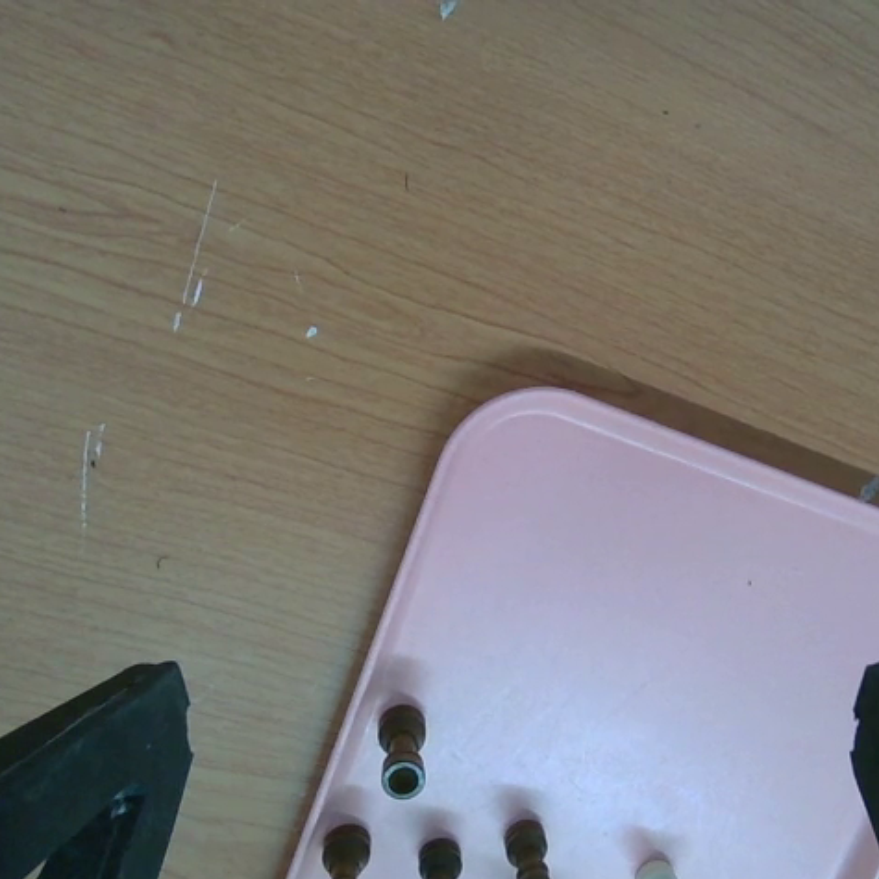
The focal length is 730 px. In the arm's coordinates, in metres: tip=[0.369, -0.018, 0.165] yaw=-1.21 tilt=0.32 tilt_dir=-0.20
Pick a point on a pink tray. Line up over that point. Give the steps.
Pink tray: pixel (637, 619)
Where the gripper would land: (445, 483)
Gap right in the image ≈ 0.068 m
Gap up in the image ≈ -0.054 m
Image right, in the arm's axes = (cos(yaw), sin(yaw)) = (cos(-1.21), sin(-1.21)) = (0.353, -0.936)
Image up, in the arm's axes = (-sin(yaw), cos(yaw)) = (0.936, 0.353)
Move = gap right × image right + gap up × image up = 0.068 × (0.353, -0.936) + (-0.054) × (0.936, 0.353) = (-0.027, -0.083) m
Goal = tip + move = (0.369, -0.018) + (-0.027, -0.083) = (0.342, -0.101) m
Length of the move = √((-0.027)² + (-0.083)²) = 0.087 m
Lined up before the move (within 0.02 m)? 0.087 ≥ 0.02, so no
